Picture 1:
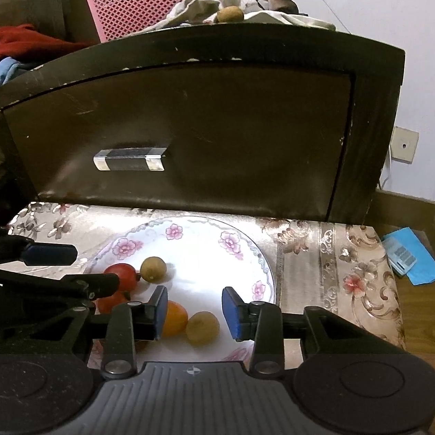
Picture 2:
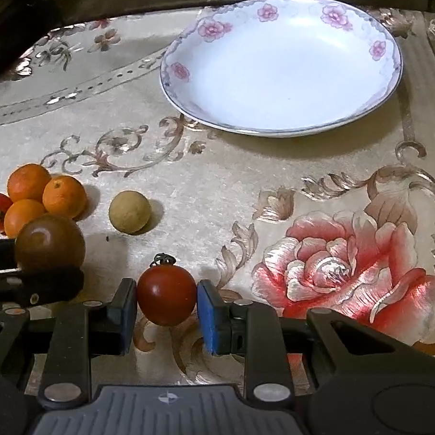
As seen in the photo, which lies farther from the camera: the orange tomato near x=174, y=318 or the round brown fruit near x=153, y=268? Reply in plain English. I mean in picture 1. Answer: The round brown fruit is further.
